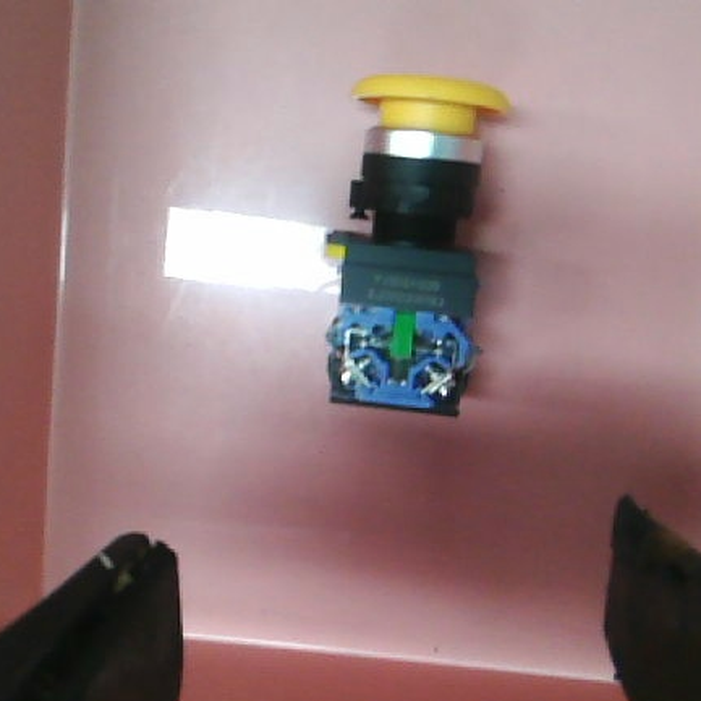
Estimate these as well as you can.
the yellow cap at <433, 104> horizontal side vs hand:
right
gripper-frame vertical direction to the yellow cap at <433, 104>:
up
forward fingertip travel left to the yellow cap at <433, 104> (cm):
9
